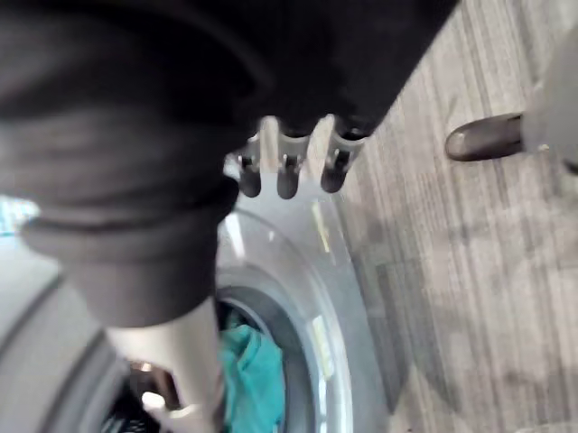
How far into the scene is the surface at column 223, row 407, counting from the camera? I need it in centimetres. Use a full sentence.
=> Seen from the camera, the surface at column 223, row 407 lies at a depth of 8.4 centimetres.
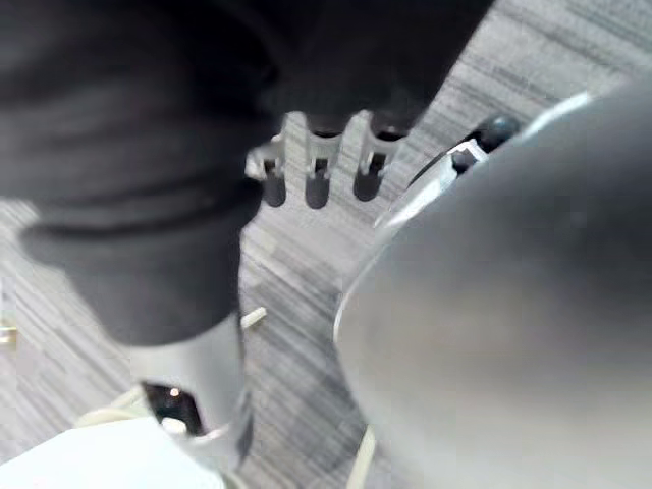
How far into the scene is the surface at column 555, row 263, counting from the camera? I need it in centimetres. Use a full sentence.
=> Seen from the camera, the surface at column 555, row 263 lies at a depth of 8.1 centimetres.
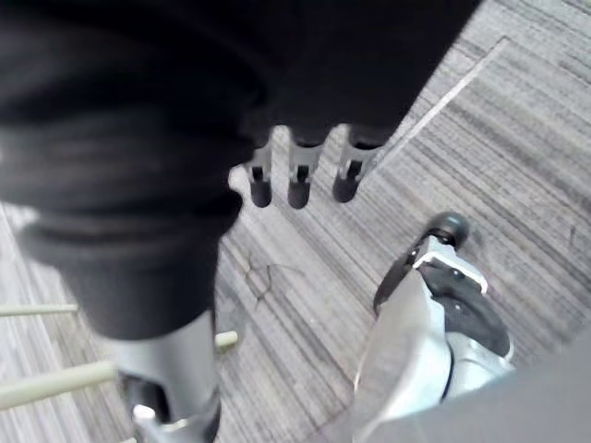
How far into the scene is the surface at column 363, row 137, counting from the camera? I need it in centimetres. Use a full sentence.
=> Seen from the camera, the surface at column 363, row 137 lies at a depth of 11.9 centimetres.
